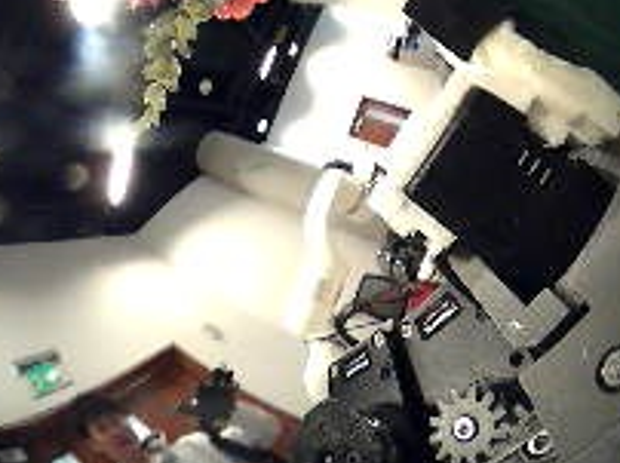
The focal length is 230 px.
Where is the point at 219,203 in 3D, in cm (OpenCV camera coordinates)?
(-116.3, -32.7, 284.7)

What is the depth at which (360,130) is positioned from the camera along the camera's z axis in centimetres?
409.2

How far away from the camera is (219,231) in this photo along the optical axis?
8.405ft

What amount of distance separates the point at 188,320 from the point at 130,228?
1664 mm

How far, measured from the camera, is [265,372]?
1.523 m

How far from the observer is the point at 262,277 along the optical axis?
2.274 meters

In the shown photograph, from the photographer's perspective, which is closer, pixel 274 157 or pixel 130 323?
pixel 130 323

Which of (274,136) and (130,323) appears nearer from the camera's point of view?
(130,323)

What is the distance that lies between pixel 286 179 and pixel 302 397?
2181 mm

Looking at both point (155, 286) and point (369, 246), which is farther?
point (369, 246)

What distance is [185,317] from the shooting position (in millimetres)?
1685

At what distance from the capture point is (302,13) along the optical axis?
360.4 cm

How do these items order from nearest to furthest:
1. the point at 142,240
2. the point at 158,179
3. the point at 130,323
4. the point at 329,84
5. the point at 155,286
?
the point at 130,323 < the point at 155,286 < the point at 142,240 < the point at 158,179 < the point at 329,84

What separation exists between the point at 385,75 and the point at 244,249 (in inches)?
161.38

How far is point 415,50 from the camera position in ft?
10.787

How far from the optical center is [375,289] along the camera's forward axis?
2284 mm

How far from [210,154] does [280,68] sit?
8.481 feet

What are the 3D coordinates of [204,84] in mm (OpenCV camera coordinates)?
(-1353, -1779, 2346)

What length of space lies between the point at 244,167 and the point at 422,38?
407.1cm

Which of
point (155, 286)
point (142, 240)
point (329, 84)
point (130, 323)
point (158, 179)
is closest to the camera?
point (130, 323)

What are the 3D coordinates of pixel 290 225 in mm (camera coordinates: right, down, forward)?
(-239, -69, 2786)

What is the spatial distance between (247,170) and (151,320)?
198.7 cm

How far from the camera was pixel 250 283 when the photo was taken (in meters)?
2.203
